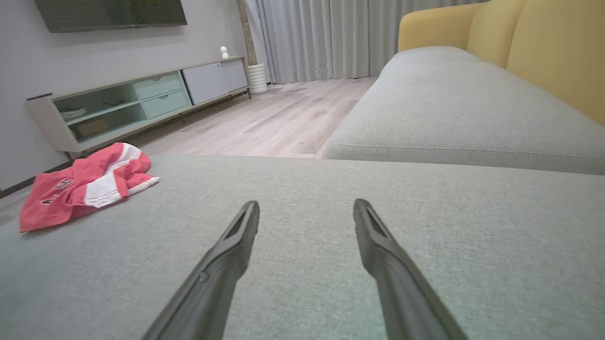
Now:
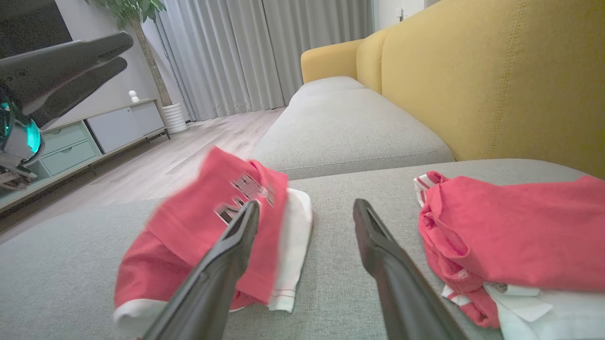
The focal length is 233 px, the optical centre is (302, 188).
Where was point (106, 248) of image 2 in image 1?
[193, 204]
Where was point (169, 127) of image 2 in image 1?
[252, 87]
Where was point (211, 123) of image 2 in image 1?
[290, 87]
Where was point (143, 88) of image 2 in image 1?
[233, 45]
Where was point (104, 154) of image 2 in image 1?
[193, 105]
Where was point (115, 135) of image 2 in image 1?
[205, 88]
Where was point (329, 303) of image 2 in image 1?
out of view
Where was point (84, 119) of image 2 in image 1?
[180, 69]
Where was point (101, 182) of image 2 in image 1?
[188, 131]
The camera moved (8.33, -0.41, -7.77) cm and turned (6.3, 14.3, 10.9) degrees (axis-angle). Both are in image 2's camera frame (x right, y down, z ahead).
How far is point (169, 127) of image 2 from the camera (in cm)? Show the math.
Match in image 1: (252, 87)
Lens distortion: small
With the camera's turn undone = (252, 87) rotated by (-6.3, -14.3, -10.9) degrees = (172, 125)
Shift in x = 172 - 169 = 3 px, too small to triangulate
Depth ~ 296.0 cm
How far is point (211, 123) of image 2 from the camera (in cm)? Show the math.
Match in image 1: (290, 87)
Lens distortion: small
With the camera's turn undone = (290, 87) rotated by (-6.3, -14.3, -10.9) degrees = (215, 121)
Shift in x = 215 - 211 = 4 px, too small to triangulate
Depth ~ 340.9 cm
